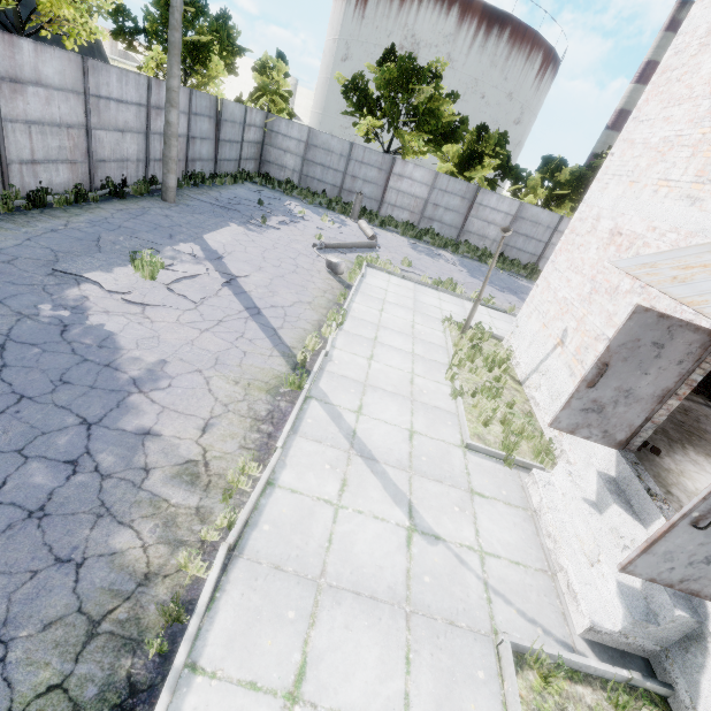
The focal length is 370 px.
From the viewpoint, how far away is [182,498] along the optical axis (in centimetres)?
436

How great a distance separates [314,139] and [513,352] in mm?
20588

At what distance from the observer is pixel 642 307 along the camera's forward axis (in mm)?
4712

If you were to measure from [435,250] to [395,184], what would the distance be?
6.59 metres

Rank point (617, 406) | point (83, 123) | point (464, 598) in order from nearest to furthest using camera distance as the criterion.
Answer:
1. point (464, 598)
2. point (617, 406)
3. point (83, 123)

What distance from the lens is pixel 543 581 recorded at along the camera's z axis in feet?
15.8

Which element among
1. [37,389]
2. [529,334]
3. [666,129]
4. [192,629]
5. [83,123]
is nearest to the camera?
[192,629]

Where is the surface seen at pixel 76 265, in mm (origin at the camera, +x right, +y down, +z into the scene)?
(-5969, -1937, 7943)

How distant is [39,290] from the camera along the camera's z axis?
6.96 meters

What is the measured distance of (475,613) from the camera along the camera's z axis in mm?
4211

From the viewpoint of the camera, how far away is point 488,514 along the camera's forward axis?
5506 mm

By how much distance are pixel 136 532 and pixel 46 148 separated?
11899mm

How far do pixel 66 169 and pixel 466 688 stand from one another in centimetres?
1526

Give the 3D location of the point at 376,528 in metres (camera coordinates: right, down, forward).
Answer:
(0.28, 2.23, 4.77)

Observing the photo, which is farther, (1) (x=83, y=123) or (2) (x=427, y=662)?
(1) (x=83, y=123)

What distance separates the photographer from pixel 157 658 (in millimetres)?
3137

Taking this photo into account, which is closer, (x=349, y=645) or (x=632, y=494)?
(x=349, y=645)

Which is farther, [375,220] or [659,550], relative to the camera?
[375,220]

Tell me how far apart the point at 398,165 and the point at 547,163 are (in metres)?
11.6

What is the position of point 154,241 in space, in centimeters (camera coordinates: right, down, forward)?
(-563, -322, 1037)

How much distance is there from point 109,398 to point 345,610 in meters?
4.22

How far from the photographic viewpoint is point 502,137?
28067mm

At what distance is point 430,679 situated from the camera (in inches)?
140
